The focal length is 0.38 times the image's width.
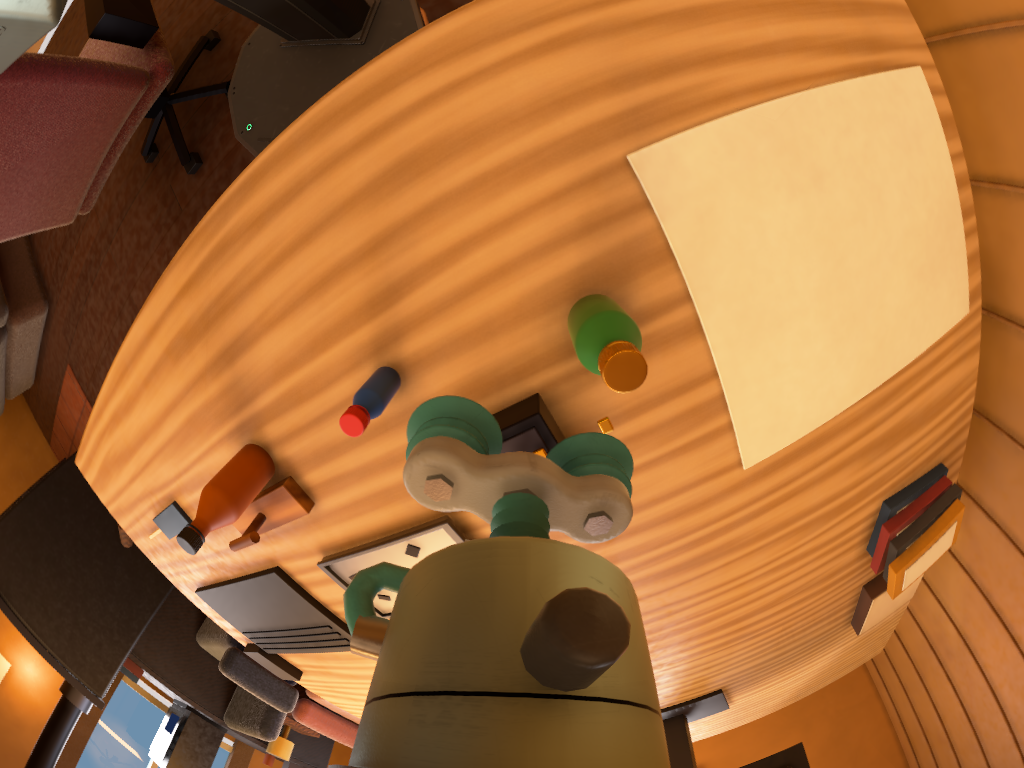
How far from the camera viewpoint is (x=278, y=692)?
5.318 ft

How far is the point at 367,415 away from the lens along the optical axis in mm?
328

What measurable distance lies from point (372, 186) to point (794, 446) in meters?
0.59

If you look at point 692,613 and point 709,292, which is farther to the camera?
point 692,613

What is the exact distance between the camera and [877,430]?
1.348ft

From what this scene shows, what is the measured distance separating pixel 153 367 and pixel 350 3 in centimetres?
79.4

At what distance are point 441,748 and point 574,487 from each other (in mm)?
83

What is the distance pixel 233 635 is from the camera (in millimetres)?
774

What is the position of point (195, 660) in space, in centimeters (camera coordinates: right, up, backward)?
(-236.2, -206.3, -169.1)

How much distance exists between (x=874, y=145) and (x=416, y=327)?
0.59m

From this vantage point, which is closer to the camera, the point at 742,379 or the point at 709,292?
the point at 709,292

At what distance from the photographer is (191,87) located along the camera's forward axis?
781 millimetres

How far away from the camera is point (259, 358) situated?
1.327ft

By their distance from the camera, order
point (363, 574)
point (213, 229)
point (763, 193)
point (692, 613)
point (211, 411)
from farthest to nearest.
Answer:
1. point (692, 613)
2. point (211, 411)
3. point (213, 229)
4. point (763, 193)
5. point (363, 574)

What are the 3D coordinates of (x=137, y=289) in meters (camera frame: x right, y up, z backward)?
(-1.630, 0.411, -1.106)

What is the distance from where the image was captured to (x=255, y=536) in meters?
0.42

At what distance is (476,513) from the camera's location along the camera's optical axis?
0.11 metres

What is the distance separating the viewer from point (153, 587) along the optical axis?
1600mm

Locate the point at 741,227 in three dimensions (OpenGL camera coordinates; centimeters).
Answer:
(22.8, 15.5, -32.0)

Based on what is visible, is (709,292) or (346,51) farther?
(346,51)

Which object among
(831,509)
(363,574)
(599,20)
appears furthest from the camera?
(831,509)

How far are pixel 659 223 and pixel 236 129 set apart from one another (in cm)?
104.7

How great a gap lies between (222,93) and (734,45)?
150.4 cm
